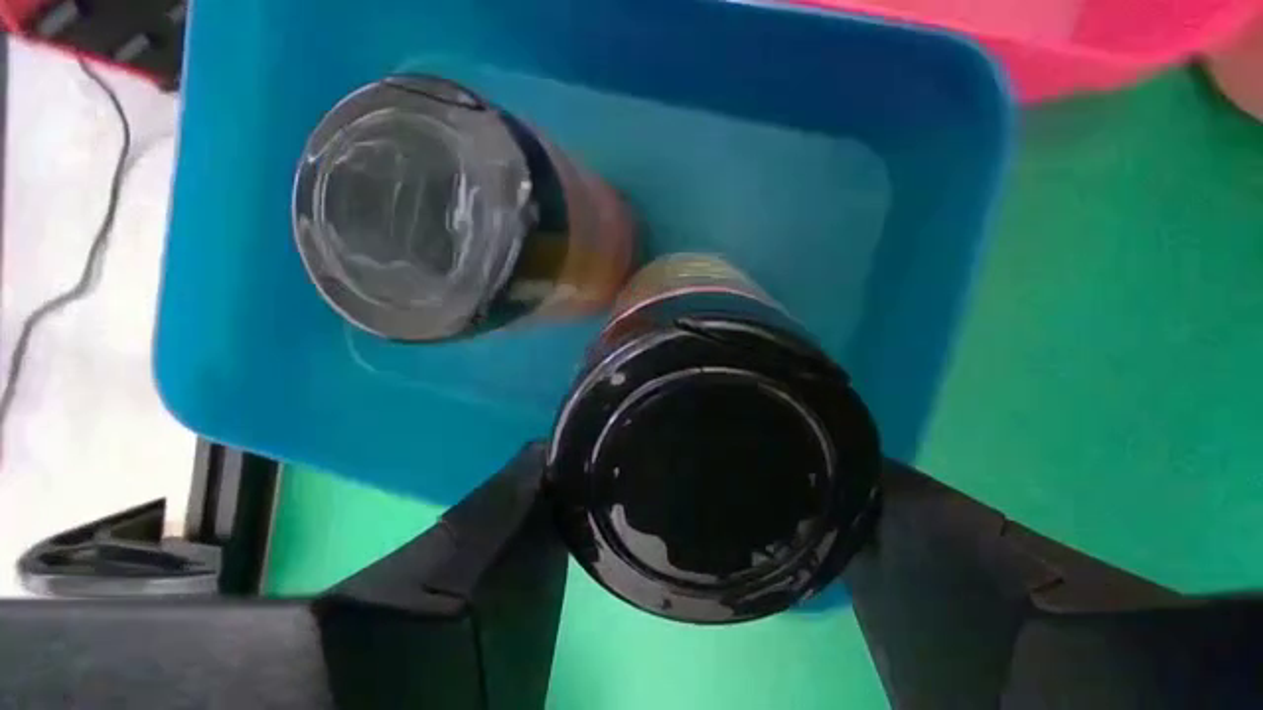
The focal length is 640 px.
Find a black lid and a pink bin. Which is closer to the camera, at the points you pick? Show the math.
Black lid: pixel (717, 452), depth ~ 8.5 cm
Pink bin: pixel (1133, 36), depth ~ 13.9 cm
Comparison: 8.5 < 13.9
Answer: black lid
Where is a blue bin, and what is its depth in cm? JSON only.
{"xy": [792, 131], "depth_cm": 19.4}
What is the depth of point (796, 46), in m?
0.145
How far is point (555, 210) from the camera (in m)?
0.112
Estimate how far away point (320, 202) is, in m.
0.102
